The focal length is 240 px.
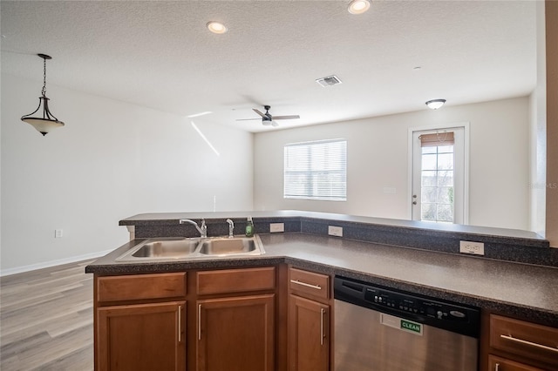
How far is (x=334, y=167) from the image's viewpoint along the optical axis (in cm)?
569

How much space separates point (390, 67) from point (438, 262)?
2.37 metres

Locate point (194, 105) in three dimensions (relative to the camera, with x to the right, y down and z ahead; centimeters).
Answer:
(-154, -146, 446)

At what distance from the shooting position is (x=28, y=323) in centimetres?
222

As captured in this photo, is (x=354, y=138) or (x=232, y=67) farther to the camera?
(x=354, y=138)

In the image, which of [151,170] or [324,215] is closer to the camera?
[324,215]

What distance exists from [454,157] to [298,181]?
3.27 metres

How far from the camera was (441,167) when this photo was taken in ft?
14.5

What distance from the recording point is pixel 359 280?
1.25 meters

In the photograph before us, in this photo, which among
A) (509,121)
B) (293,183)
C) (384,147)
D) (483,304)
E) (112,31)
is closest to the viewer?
(483,304)

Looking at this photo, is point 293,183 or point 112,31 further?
point 293,183

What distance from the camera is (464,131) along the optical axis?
4215 mm

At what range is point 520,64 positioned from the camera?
8.98ft

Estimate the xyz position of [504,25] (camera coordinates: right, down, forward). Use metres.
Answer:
(1.92, -1.36, 2.07)

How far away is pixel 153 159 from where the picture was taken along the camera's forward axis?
4750 millimetres

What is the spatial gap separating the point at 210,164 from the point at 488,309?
5.50m

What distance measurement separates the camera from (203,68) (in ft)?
9.66

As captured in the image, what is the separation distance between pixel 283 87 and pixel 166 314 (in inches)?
122

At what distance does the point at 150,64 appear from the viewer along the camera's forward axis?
2.85 metres

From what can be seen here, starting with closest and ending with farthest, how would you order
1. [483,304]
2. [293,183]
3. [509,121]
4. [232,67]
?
[483,304]
[232,67]
[509,121]
[293,183]

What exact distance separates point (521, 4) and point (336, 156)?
393 centimetres

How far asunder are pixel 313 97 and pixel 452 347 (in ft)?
11.8

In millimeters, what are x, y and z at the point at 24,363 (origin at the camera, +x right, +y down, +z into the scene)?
(-1819, 1276, 1746)
